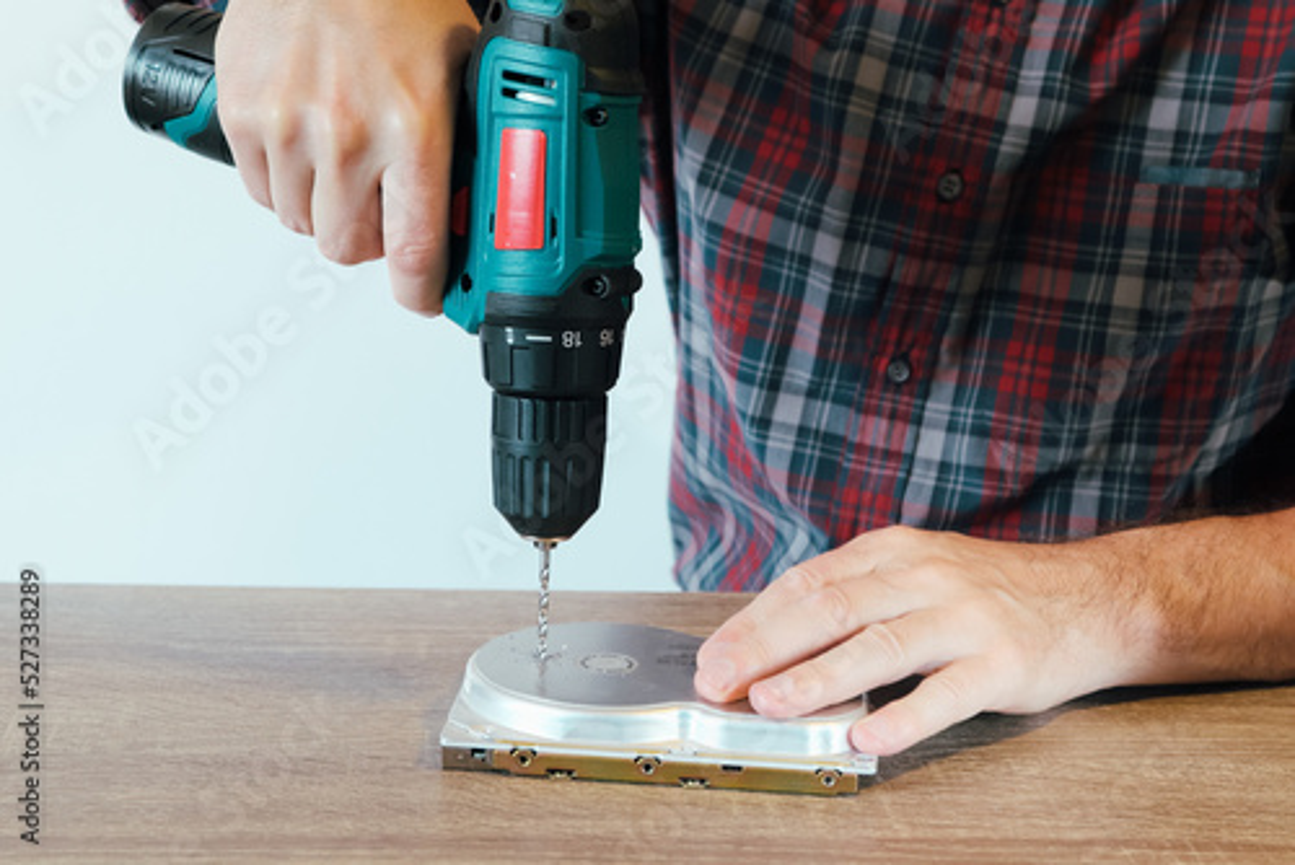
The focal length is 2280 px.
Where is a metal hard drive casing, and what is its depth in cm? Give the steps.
Position in the image: (633, 716)
Edges: (462, 690), (871, 757)
Apparent size = √((871 − 462)² + (757 − 690)²) = 414 px
Actual size ≈ 14.1 cm
Depth = focal length × actual size ÷ apparent size = 2280 × 14.1 ÷ 414 = 77.7 cm
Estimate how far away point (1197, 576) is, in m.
0.891
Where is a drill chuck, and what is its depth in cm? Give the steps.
Position in the image: (547, 462)
Edges: (545, 539), (550, 400)
Apparent size = √((550 − 545)² + (539 − 400)²) = 139 px
Actual size ≈ 4.8 cm
Depth = focal length × actual size ÷ apparent size = 2280 × 4.8 ÷ 139 = 78.7 cm
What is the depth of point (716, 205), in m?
1.010
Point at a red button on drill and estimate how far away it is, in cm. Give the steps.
Position in the image: (521, 190)
Edges: (519, 247), (524, 130)
Apparent size = √((524 − 519)² + (247 − 130)²) = 117 px
Actual size ≈ 3.9 cm
Depth = focal length × actual size ÷ apparent size = 2280 × 3.9 ÷ 117 = 76.0 cm
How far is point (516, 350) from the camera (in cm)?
78.1
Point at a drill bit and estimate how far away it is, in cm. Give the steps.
Position in the image: (542, 599)
Edges: (542, 659), (545, 542)
Apparent size = √((545 − 542)² + (659 − 542)²) = 117 px
Actual size ≈ 4.2 cm
Depth = focal length × actual size ÷ apparent size = 2280 × 4.2 ÷ 117 = 81.8 cm
